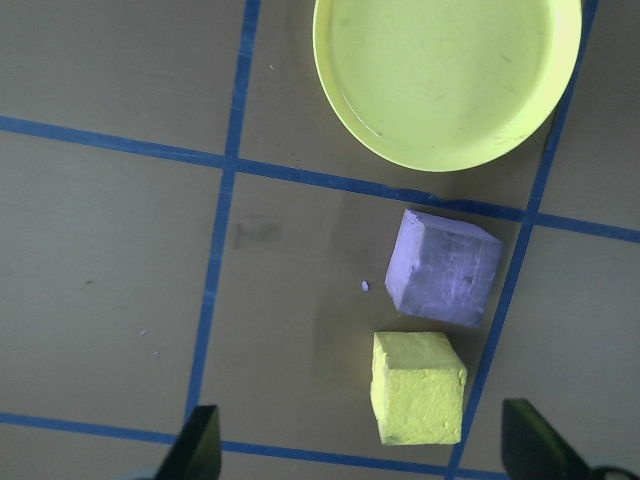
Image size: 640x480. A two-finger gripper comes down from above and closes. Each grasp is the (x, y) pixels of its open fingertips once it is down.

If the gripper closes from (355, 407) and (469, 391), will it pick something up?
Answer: Yes

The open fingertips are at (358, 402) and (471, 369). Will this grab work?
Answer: Yes

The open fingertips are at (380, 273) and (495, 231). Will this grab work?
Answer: Yes

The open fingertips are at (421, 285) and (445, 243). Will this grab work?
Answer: No

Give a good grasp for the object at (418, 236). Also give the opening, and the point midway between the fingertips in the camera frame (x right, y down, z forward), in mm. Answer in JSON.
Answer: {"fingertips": [[417, 320], [451, 205]], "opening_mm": 89, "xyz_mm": [80, 18, 338]}

